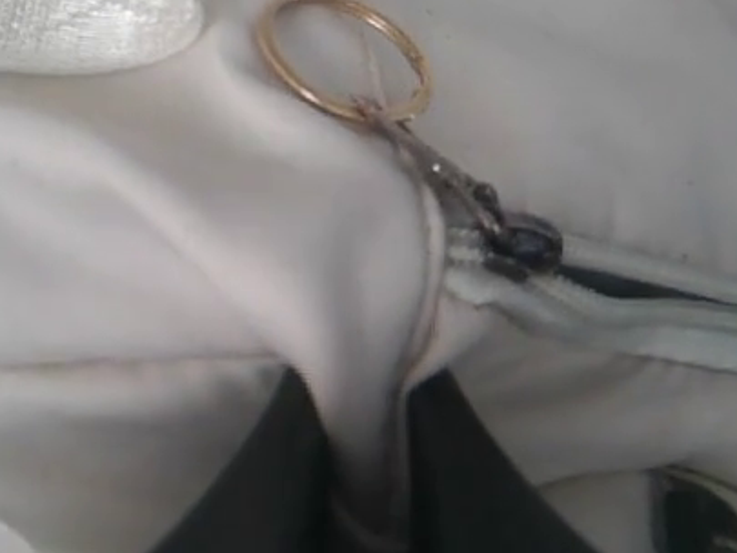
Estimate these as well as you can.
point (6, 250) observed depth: 4.8 in
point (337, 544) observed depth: 4.4 in
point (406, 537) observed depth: 4.4 in
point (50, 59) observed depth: 5.0 in
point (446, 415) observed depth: 4.0 in
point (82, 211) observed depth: 4.7 in
